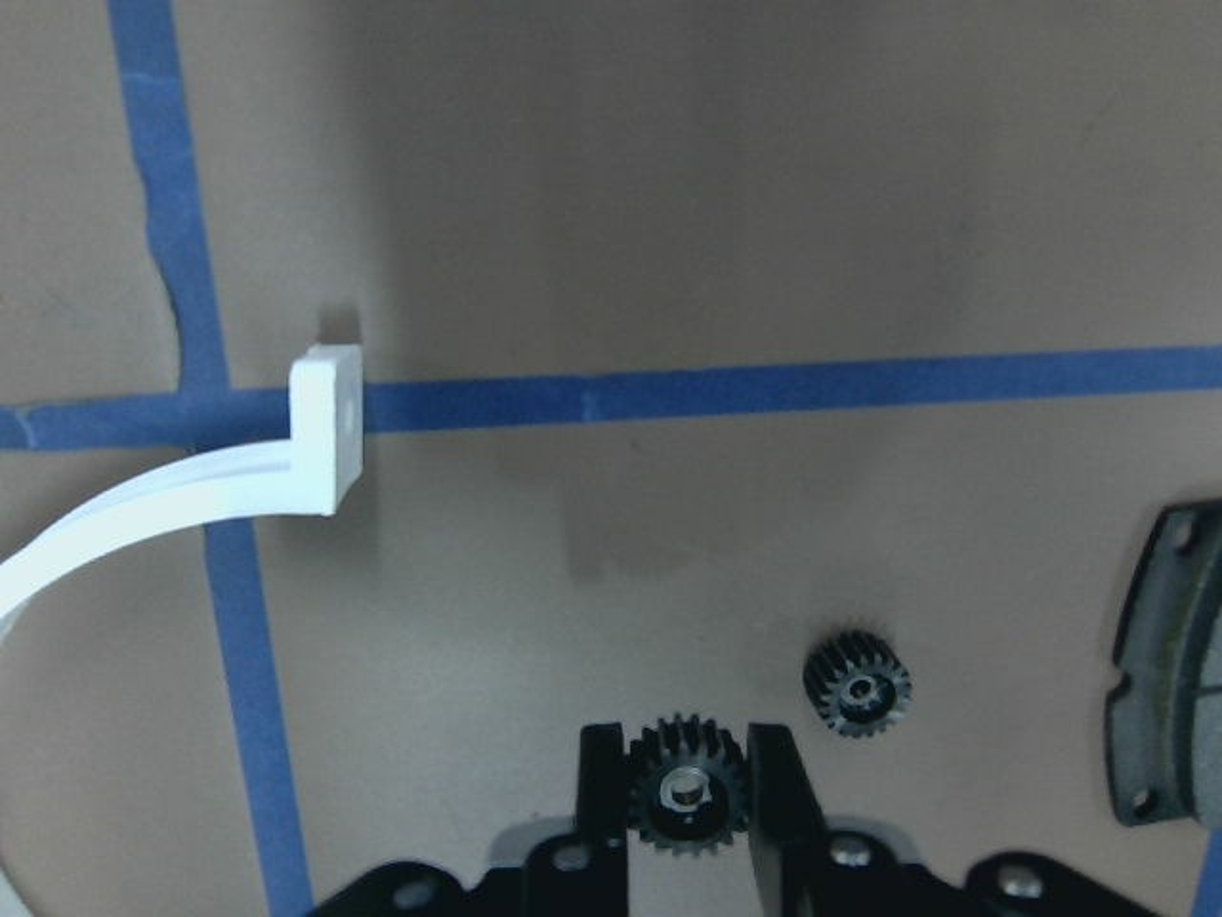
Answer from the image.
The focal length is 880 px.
Q1. How about the small black toothed bearing gear located at (860, 686), does it exceed 1 centimeter across?
A1. Yes.

